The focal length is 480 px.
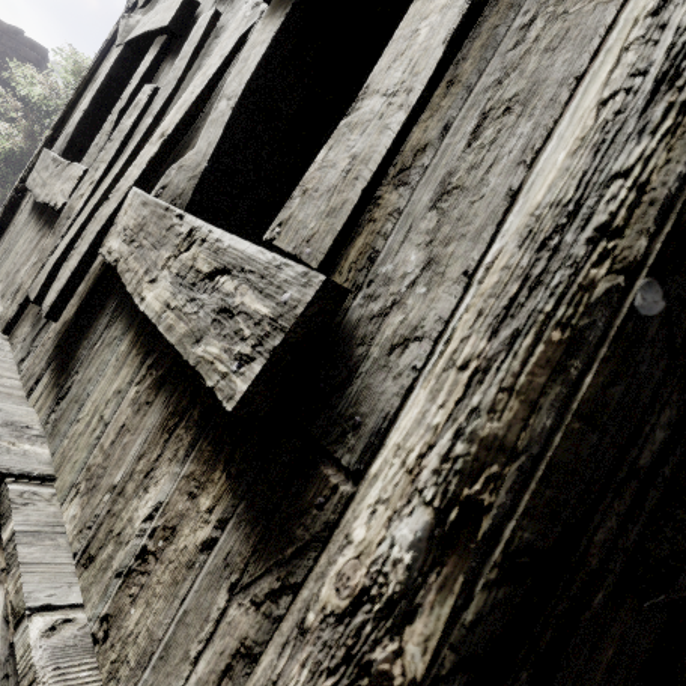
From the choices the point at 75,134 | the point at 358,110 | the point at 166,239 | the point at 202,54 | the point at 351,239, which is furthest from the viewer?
the point at 75,134

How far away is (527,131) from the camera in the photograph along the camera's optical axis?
0.83 m

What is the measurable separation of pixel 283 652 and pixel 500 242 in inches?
27.8

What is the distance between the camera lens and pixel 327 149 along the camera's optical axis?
1175 mm

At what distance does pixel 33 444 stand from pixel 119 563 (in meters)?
0.76

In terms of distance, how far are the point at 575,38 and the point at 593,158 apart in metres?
0.32

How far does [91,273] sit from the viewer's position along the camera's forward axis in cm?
214

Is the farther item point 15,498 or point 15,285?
point 15,285

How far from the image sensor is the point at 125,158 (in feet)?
7.76

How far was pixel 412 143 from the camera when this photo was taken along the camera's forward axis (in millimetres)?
1022

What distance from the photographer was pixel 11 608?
46.6 inches

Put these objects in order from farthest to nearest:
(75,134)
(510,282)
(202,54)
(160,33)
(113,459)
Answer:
(75,134) > (160,33) > (202,54) > (113,459) > (510,282)

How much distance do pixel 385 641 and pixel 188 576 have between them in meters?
0.51

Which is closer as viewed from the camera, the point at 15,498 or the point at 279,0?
the point at 15,498

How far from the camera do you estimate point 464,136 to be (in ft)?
3.04

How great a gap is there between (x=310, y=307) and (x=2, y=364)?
194 cm

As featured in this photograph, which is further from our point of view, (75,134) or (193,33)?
(75,134)

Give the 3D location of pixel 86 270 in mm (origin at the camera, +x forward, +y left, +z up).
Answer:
(1986, 1029, 299)

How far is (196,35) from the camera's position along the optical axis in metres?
2.39

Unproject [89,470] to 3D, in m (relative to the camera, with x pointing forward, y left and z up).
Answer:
(1.48, 0.75, -0.37)

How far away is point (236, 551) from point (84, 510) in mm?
706

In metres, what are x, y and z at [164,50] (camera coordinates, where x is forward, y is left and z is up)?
(2.78, 1.02, 1.70)

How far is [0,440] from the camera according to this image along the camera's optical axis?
1636 millimetres
